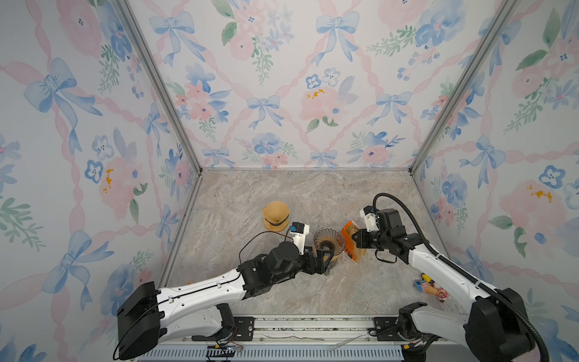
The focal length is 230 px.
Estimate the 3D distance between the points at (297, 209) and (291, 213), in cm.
3.6
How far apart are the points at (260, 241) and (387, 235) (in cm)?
51.8
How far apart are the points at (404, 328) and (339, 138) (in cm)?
83.0
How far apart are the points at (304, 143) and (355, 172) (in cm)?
32.8
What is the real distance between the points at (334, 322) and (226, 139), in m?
0.936
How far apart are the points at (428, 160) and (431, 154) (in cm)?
3.6
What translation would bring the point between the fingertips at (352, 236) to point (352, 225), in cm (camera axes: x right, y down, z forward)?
1.1, -3.8, 3.7
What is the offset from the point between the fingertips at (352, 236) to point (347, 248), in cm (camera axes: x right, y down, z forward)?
-0.9, 5.5, 4.3
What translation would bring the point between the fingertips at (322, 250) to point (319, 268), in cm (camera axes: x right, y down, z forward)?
-2.0, 2.7, -9.5
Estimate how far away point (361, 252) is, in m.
0.885
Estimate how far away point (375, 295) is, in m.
0.832
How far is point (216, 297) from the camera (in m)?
0.489
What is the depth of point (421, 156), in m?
1.202
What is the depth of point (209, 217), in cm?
104.8
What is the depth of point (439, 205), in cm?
107.5
